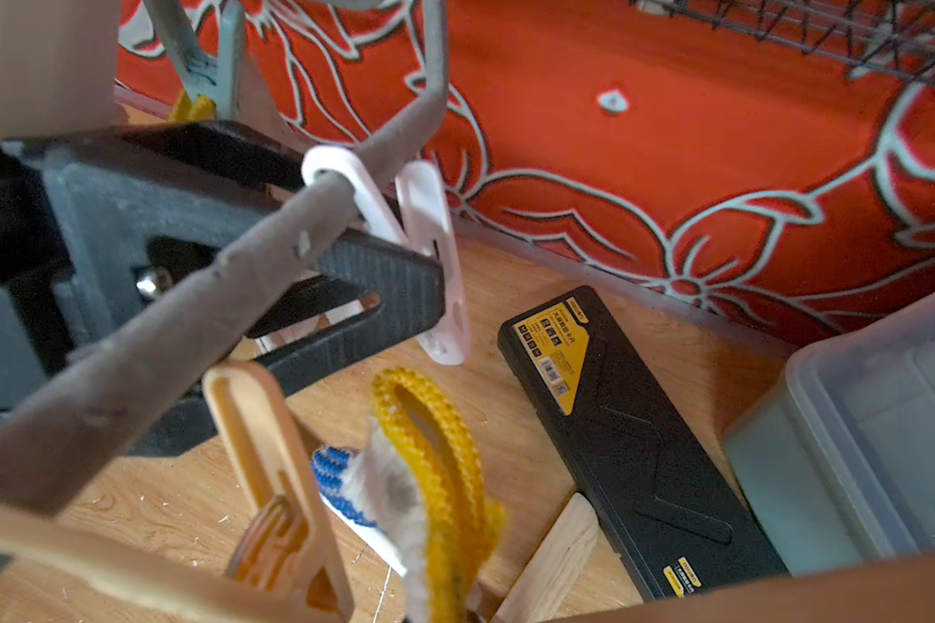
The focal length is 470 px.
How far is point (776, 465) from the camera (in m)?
0.297
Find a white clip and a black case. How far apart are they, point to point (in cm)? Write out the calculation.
White clip: pixel (420, 185), depth ≈ 14.0 cm
Black case: pixel (685, 534), depth ≈ 31.3 cm
Difference across the image ≈ 22.9 cm
Depth difference = 31.3 − 14.0 = 17.3 cm
Distance = √(difference across the image² + depth difference²) = √(22.9² + 17.3²) = 28.7 cm
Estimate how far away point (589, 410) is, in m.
0.347
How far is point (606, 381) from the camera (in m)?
0.356
